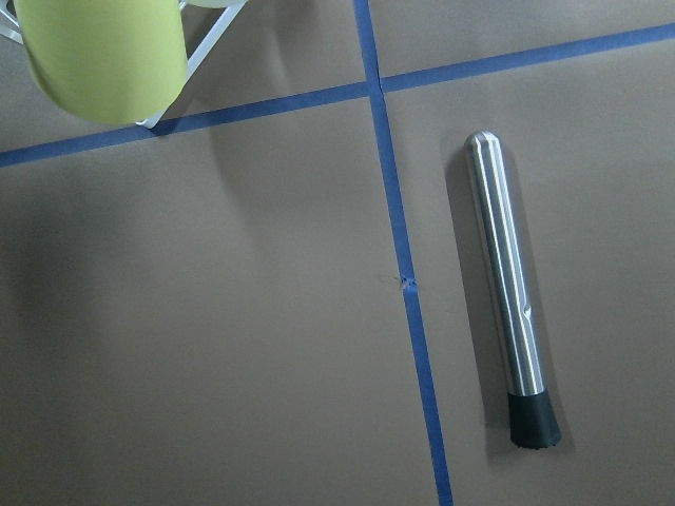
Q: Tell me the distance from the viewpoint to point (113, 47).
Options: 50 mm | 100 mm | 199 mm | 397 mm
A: 199 mm
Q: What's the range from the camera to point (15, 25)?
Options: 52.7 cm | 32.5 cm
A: 32.5 cm
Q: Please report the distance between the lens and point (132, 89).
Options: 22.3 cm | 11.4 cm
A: 22.3 cm
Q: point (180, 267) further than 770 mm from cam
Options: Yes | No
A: No
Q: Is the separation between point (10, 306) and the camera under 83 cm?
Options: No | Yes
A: Yes
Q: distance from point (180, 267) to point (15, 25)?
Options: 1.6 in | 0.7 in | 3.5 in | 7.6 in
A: 7.6 in
